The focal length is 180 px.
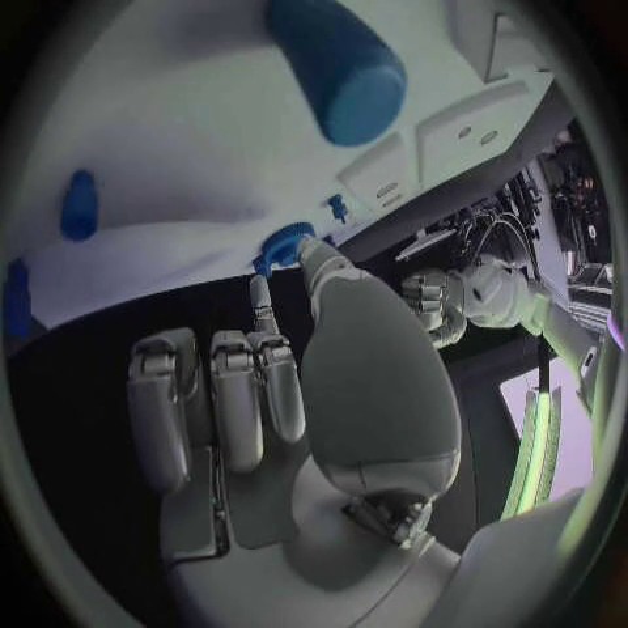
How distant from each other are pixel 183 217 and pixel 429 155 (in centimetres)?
19.4

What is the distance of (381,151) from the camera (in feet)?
0.31

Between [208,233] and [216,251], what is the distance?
0.03 meters

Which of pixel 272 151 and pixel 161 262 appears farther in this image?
pixel 161 262

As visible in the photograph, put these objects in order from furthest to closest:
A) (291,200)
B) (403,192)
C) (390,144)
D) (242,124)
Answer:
(403,192) → (291,200) → (390,144) → (242,124)

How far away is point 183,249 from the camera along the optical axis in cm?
10.8

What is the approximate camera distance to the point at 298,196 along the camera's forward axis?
12.3 centimetres

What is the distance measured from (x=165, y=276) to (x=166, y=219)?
2.94 inches

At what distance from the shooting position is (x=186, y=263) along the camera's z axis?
0.13 metres

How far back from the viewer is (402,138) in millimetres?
88

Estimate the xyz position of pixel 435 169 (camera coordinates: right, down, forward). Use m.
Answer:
(0.135, -0.124, 0.136)

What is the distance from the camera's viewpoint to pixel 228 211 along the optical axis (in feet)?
0.33

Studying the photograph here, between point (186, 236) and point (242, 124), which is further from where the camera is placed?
point (186, 236)

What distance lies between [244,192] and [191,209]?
0.102 feet

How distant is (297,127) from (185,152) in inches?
1.83

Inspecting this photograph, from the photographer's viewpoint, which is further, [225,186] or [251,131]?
[225,186]

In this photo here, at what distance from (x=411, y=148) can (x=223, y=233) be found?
0.510 ft

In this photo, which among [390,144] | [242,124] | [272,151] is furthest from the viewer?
[390,144]

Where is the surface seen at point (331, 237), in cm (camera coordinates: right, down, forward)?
(3.2, -8.6, 24.0)

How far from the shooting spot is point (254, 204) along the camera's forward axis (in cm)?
10.7

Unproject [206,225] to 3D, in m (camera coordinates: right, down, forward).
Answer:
(-0.068, -0.047, 0.100)

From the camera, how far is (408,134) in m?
0.09

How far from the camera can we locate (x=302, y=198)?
0.418 ft
